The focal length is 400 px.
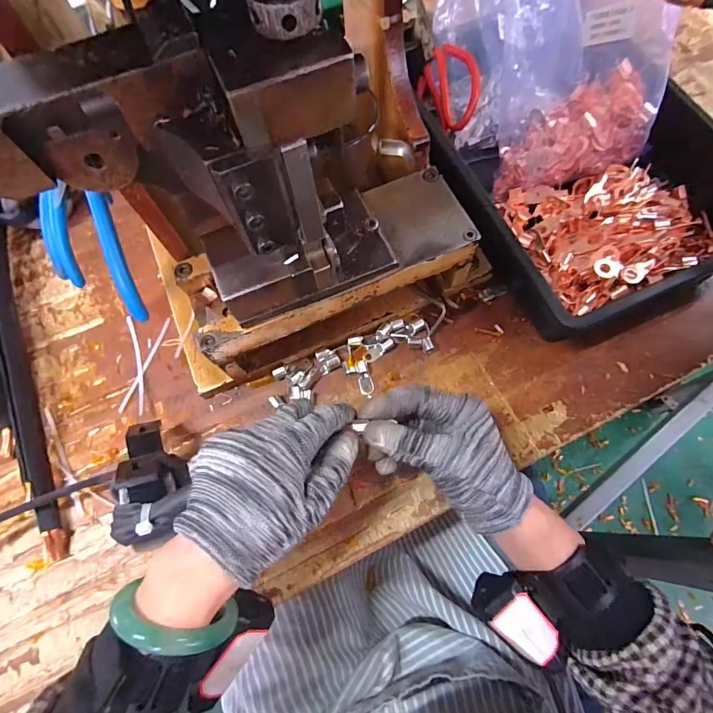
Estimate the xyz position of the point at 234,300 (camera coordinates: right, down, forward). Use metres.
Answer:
(-0.082, -0.037, 0.273)

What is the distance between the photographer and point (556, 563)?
0.823 feet

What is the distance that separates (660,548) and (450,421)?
0.324 meters

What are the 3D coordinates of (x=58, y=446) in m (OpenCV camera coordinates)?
(-0.271, 0.083, 0.362)

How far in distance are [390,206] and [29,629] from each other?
17.57 inches

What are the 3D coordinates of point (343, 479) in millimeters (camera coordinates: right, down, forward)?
(-7, 78, 246)

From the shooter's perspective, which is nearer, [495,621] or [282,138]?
[282,138]

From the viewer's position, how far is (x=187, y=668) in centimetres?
20.8

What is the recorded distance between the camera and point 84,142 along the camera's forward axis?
0.638ft

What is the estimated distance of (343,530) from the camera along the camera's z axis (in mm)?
322

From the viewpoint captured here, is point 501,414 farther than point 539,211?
No

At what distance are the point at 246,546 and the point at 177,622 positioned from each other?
4.8 centimetres

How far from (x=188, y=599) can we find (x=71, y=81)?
0.242 m

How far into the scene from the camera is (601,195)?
40.0 centimetres

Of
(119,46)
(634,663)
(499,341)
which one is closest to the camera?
(119,46)

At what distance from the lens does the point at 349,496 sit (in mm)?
334

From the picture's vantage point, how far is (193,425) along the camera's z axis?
14.44 inches

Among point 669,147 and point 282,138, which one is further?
point 669,147

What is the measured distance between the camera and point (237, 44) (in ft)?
0.554

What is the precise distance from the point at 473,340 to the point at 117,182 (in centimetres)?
29.9

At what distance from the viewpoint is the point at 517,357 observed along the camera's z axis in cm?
37.2

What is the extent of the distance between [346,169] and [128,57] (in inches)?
7.22

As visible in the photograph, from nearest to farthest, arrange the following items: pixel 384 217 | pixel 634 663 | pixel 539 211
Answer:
pixel 634 663
pixel 384 217
pixel 539 211
